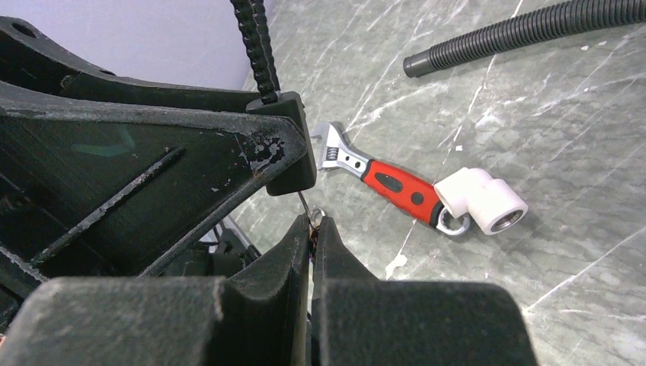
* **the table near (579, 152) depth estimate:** 248 mm
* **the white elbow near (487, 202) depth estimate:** 253 mm
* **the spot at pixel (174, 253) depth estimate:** 103 mm
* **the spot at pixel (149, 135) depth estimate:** 94 mm
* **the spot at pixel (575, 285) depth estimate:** 233 mm
